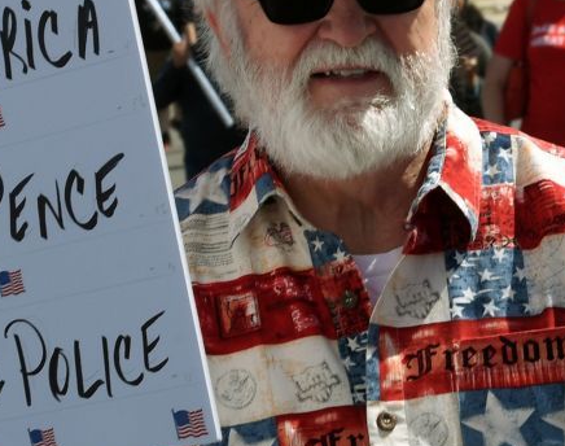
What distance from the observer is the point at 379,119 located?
2.49 meters

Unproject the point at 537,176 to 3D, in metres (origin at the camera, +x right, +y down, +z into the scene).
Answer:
(0.33, -0.06, 2.41)

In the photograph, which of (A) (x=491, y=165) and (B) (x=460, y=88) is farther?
(B) (x=460, y=88)

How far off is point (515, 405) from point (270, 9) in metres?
0.64

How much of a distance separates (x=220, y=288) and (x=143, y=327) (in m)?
0.31

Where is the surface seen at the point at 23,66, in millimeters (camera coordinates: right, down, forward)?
(-305, -184, 2202)

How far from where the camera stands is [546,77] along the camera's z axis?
8418 mm

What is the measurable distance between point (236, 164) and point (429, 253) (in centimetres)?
38

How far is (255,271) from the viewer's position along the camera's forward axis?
8.03 ft

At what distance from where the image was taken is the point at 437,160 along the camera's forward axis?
2.42 m

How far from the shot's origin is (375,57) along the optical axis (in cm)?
254

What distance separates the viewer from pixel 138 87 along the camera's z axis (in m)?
2.15

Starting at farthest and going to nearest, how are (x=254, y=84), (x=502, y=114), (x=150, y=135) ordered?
(x=502, y=114), (x=254, y=84), (x=150, y=135)

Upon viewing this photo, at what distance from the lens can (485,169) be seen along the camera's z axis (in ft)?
8.02

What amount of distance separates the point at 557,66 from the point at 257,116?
234 inches

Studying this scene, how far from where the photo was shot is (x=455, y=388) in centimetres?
230

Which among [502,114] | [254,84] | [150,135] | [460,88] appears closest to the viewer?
[150,135]

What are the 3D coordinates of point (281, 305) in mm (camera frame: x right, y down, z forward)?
(-1, 106, 2400)

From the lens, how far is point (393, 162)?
2.51m

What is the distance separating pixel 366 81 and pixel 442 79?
112 millimetres

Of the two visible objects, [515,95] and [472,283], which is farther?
[515,95]

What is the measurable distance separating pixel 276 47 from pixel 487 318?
51 cm

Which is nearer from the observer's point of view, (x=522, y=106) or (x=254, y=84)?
(x=254, y=84)
